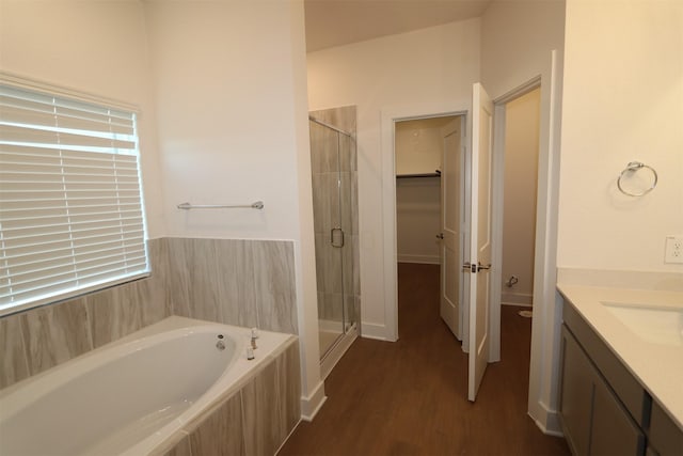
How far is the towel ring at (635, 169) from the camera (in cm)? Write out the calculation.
Edges: (616, 179), (658, 179)
True size ~ 21.1 cm
Size in pixels = 658 - 616 = 42 px
Focal length ~ 310 px
Distance from the camera = focal length * true size / size in pixels = 310 * 21.1 / 42 = 155.7 cm
